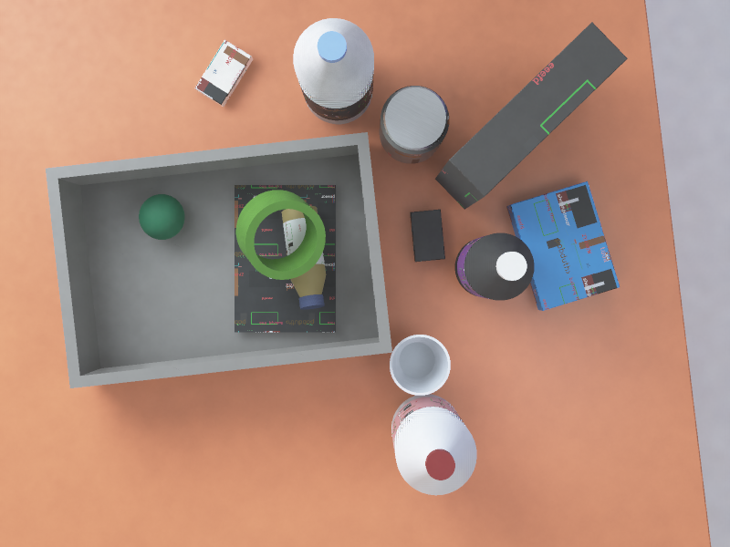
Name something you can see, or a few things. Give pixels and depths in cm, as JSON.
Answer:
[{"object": "bottle", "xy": [432, 445], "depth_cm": 132.8}, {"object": "box", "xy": [224, 73], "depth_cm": 158.4}]

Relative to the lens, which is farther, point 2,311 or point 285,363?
point 2,311

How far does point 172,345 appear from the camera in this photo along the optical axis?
1.607 metres

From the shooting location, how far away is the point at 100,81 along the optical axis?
63.38 inches

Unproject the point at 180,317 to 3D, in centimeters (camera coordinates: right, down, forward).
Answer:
(-23.4, 5.6, 160.7)

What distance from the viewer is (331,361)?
1.610 meters

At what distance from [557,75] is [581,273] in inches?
12.36

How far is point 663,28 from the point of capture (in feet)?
8.055

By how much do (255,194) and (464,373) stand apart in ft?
1.139

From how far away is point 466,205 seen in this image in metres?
1.551

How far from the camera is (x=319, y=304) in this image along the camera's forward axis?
1.543m

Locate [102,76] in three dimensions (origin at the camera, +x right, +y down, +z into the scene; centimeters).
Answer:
(-33.2, -25.0, 161.0)

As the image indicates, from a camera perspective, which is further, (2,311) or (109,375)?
(2,311)

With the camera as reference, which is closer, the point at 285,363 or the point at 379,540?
the point at 285,363

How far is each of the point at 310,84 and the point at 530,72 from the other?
0.365m

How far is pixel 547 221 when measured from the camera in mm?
1566

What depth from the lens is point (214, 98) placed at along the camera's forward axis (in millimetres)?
1584

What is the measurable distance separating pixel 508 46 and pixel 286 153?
0.329 metres
